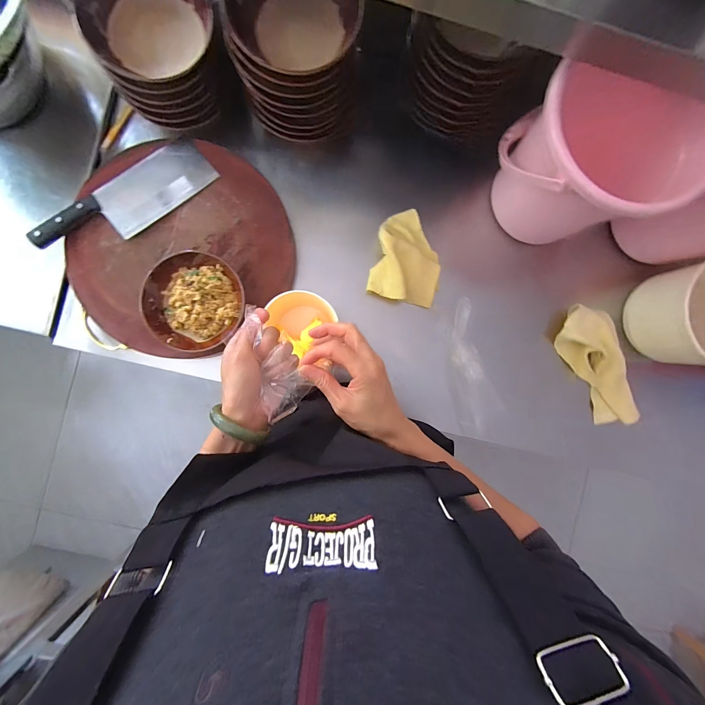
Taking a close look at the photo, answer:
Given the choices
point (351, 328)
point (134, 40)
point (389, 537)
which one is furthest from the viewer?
point (134, 40)

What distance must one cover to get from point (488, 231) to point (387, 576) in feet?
2.25

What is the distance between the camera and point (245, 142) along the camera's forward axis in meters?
0.61

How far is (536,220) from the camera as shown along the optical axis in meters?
0.55

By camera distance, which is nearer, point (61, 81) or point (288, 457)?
point (288, 457)

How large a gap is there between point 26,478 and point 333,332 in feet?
6.79

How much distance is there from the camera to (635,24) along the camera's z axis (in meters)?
0.38

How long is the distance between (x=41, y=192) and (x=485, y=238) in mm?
885

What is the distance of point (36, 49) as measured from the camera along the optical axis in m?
0.52

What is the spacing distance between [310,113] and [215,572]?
605mm

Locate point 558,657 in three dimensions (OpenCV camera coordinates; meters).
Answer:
(0.091, 0.135, 0.133)

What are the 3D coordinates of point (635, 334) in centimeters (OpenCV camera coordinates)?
(59.4, -3.7, 63.0)

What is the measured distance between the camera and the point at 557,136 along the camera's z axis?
38.8 cm

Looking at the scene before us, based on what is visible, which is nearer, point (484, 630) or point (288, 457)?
point (484, 630)

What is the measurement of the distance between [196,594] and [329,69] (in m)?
0.60

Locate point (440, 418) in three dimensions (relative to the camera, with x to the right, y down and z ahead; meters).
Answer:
(0.183, 0.137, 0.621)

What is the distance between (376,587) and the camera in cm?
16.1

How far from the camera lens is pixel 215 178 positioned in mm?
541

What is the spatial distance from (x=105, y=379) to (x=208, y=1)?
1485mm

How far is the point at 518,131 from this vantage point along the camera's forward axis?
52.0cm

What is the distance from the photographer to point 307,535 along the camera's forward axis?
0.632 ft

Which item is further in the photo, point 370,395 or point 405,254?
point 405,254

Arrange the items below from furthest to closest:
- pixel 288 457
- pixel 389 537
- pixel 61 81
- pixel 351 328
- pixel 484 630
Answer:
pixel 61 81 > pixel 351 328 > pixel 288 457 > pixel 389 537 > pixel 484 630
